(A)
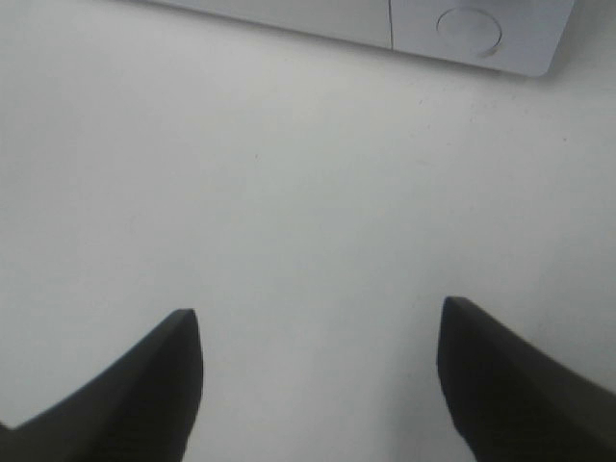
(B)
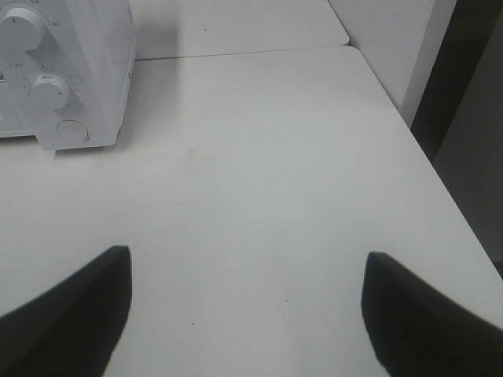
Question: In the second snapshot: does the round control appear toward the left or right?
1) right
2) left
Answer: 2

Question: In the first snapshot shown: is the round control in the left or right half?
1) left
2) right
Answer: 2

